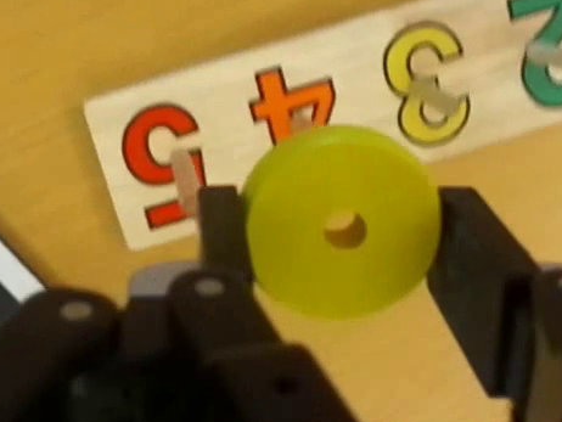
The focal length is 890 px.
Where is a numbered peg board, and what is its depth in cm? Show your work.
Position in the image: (448, 41)
Edge pixels: (395, 8), (442, 158)
Size in pixels = sqrt((442 - 395)^2 + (158 - 8)^2) = 157 px
Real size: about 5.4 cm
Distance = focal length * real size / size in pixels = 890 * 5.4 / 157 = 30.6 cm
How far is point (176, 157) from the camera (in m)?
0.293
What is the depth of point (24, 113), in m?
0.299
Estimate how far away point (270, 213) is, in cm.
16.3
